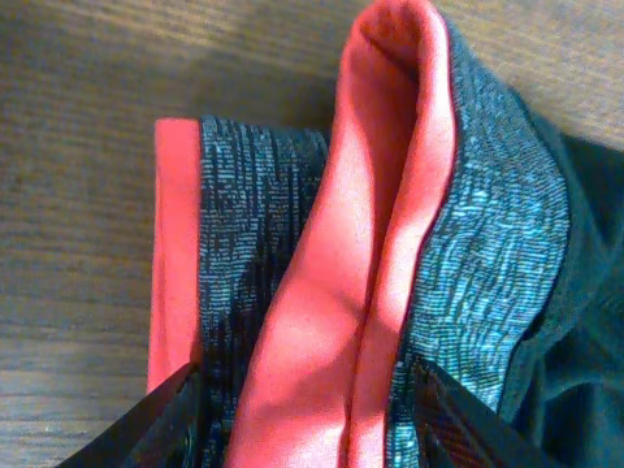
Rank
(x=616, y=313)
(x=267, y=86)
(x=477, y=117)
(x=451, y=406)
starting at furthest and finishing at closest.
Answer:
(x=616, y=313)
(x=267, y=86)
(x=477, y=117)
(x=451, y=406)

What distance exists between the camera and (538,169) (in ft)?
0.324

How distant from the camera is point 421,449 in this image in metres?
0.087

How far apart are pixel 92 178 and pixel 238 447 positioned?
0.236ft

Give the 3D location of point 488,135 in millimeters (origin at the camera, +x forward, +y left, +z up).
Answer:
(92, -39, 21)

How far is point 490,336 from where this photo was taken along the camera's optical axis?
0.314 ft

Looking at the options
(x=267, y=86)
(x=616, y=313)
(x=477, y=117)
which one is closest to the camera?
(x=477, y=117)

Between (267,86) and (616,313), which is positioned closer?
(267,86)

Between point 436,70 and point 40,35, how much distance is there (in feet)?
0.302

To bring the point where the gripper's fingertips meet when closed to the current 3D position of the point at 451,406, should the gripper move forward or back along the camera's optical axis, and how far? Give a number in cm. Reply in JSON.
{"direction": "back", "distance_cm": 2.4}

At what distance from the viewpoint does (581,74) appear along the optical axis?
0.147 meters

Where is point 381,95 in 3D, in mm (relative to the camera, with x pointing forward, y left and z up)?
(95, -16, 31)

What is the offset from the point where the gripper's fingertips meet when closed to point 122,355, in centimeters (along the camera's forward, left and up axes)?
(1.3, 4.8, 0.3)

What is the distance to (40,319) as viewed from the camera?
4.04 inches

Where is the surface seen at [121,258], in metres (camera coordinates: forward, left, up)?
(0.107, 0.048, -0.006)

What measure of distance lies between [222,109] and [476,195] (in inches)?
2.67

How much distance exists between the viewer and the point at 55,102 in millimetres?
101

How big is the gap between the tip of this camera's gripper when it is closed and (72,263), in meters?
0.065

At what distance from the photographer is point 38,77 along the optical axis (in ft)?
0.328

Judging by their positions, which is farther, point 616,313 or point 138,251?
point 616,313

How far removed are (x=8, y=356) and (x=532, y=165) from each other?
13.3cm

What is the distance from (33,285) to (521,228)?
0.379 ft

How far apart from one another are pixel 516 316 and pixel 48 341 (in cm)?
11.3

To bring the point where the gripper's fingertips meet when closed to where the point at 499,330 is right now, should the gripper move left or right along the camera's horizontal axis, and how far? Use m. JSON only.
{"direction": "right", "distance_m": 0.044}

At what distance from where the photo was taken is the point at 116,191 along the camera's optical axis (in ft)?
0.348

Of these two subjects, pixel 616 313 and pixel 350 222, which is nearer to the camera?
pixel 350 222

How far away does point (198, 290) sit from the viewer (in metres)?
0.088
